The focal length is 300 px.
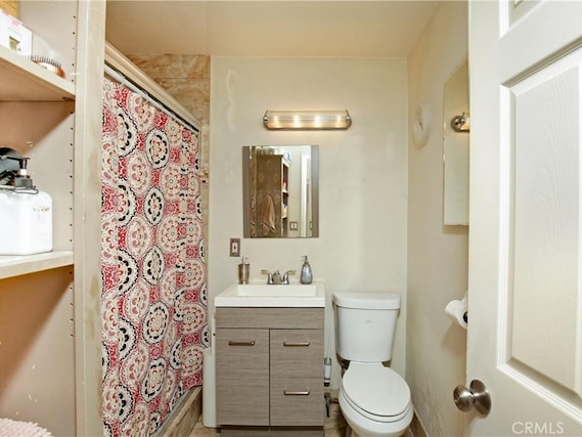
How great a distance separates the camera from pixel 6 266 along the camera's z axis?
0.51 meters

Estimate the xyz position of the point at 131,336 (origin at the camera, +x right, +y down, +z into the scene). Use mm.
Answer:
(-671, 496, 1276)

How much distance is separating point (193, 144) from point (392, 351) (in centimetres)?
188

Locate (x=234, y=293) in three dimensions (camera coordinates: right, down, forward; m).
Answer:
(-0.35, 0.47, 1.87)

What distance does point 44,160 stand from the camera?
66 centimetres

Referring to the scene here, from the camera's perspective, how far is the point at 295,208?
6.82 feet

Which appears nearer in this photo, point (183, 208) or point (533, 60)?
point (533, 60)

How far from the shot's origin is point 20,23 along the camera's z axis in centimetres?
62

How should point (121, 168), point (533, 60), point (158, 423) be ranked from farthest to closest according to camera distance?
1. point (158, 423)
2. point (121, 168)
3. point (533, 60)

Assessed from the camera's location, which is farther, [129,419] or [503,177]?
[129,419]

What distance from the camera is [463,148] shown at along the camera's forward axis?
3.98 feet

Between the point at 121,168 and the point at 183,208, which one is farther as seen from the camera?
the point at 183,208

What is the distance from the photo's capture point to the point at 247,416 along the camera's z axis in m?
1.62

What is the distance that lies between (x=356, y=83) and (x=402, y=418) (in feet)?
6.49

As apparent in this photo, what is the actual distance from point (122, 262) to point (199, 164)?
1000 millimetres

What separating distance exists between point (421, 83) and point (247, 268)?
160 cm

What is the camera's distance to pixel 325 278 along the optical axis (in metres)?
2.07

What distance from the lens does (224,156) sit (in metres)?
2.10

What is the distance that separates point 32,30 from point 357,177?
1.74 m

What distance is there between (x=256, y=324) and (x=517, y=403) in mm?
1262

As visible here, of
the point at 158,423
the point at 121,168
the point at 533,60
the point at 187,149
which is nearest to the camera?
the point at 533,60

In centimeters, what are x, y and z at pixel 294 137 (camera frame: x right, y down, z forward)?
(2, -56, 207)

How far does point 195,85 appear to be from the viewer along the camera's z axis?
2.09 m
